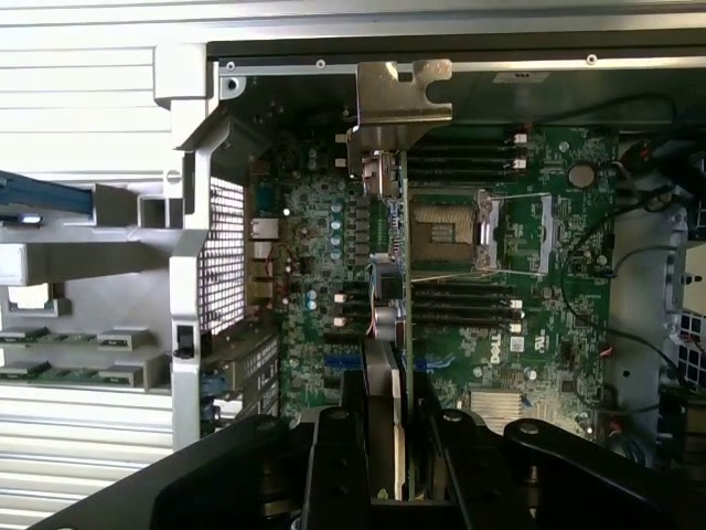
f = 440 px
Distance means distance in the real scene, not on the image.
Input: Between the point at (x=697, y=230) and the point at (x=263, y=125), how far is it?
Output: about 34.6 cm
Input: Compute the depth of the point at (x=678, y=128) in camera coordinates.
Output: about 33.4 cm
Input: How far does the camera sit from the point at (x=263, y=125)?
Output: about 31.4 cm
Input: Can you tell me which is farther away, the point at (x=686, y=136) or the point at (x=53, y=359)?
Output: the point at (x=53, y=359)
